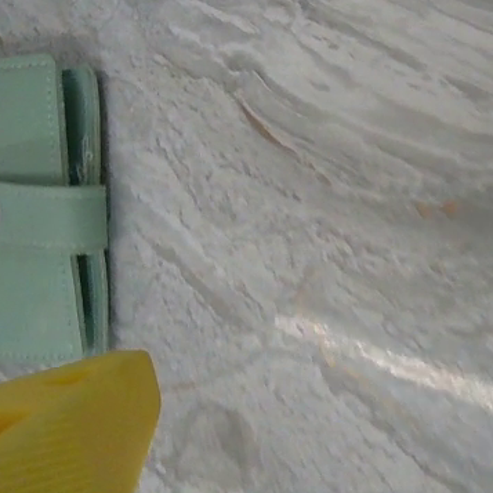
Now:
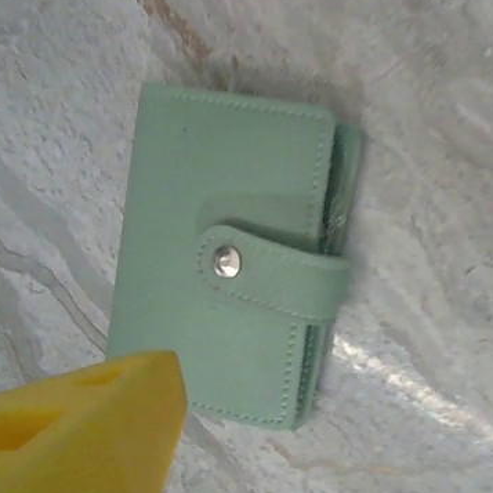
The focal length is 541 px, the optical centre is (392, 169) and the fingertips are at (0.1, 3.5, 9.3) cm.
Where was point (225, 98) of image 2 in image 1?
out of view
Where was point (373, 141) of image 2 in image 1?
[113, 79]
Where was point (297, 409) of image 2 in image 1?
[84, 339]
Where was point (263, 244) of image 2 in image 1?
[15, 189]
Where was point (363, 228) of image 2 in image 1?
[123, 162]
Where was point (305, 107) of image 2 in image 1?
[30, 58]
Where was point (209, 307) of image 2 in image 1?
out of view
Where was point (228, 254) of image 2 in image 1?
out of view
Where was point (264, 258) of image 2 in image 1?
[18, 202]
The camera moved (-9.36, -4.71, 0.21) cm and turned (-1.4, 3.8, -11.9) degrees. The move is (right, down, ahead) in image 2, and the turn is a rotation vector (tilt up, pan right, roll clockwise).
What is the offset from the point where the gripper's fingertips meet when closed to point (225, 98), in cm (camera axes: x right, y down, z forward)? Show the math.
In image 1: out of view, so can't triangulate
Depth ~ 17.0 cm
Right of the camera = (x - centre x) * depth / focal length = (225 - 392) * 17.0 / 541 = -5.2 cm
Down from the camera = (y - centre y) * depth / focal length = (98 - 169) * 17.0 / 541 = -2.2 cm
From the fingertips = (right, down, depth) - fingertips = (-5.2, -2.2, 17.0) - (0.1, 3.5, 9.3) = (-5.3, -5.7, 7.7) cm
Between the fingers? no
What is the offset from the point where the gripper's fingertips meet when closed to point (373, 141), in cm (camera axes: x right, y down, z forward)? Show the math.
In image 1: (113, 79)
Lens distortion: small
Without the rotation = (113, 79) rotated by (1.4, -3.8, 11.9) degrees = (92, 0)
Parallax in x = 92 - 373 = -281 px
Pixels from centre = 92 - 392 = -300 px
Depth = (focal length * move right - pixels from centre * move ahead) / parallax = (541 * (-9.36) - (-300) * 0.21) / (-281) = (-5063.76 - (-63)) / (-281) = -5000.76 / (-281) = 17.8 cm
Right of the camera = (x - centre x) * depth / focal length = (373 - 392) * 17.8 / 541 = -0.6 cm
Down from the camera = (y - centre y) * depth / focal length = (141 - 169) * 17.8 / 541 = -0.9 cm
From the fingertips = (right, down, depth) - fingertips = (-0.6, -0.9, 17.8) - (0.1, 3.5, 9.3) = (-0.7, -4.4, 8.5) cm
Between the fingers? no
